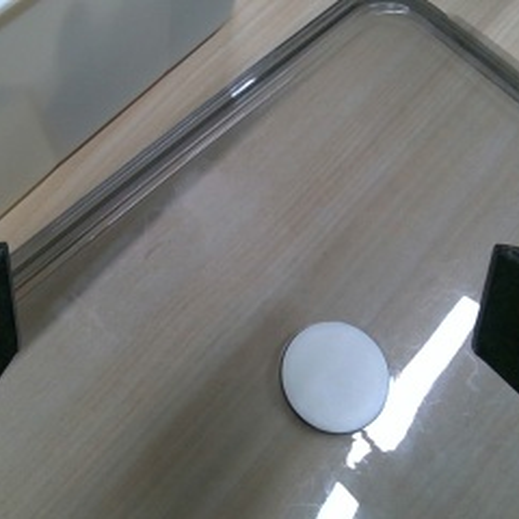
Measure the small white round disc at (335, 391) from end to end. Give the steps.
Real size ≈ 3.4 cm
Endpoints: (335, 323), (335, 431)
Size in the image = 431 − 323 = 108 px
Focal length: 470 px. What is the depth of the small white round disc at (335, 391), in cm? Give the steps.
Depth = focal length × real size / size in the image = 470 × 3.4 / 108 = 14.8 cm
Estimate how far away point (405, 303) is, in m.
0.167
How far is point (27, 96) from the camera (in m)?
0.129
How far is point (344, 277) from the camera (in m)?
0.169
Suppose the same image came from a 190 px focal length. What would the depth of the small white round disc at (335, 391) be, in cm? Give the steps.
Depth = focal length × real size / size in the image = 190 × 3.4 / 108 = 6.0 cm
